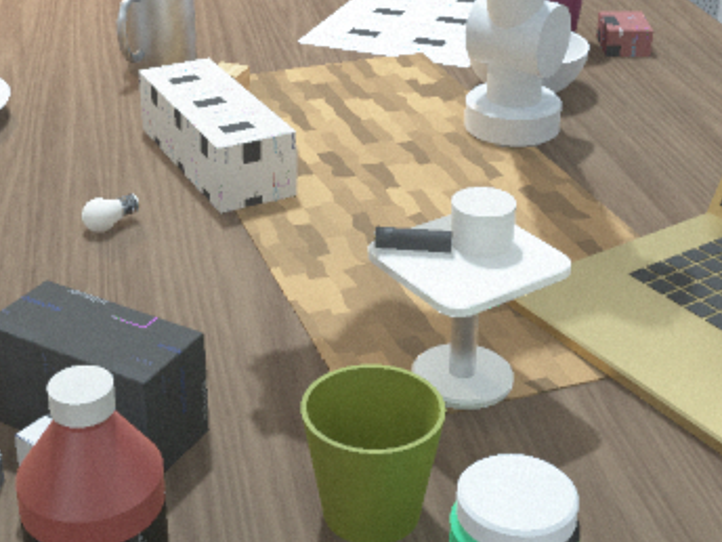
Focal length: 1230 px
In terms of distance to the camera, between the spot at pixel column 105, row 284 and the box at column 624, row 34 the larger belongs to the box at column 624, row 34.
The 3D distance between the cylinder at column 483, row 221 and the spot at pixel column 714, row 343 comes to 8.2in.
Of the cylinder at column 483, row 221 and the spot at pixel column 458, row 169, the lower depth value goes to the cylinder at column 483, row 221.
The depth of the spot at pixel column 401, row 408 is 29.4in.
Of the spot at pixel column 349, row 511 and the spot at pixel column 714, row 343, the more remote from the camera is the spot at pixel column 714, row 343.
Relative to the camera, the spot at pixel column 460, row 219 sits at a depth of 31.4in.
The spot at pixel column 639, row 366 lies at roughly 33.7in from the camera.
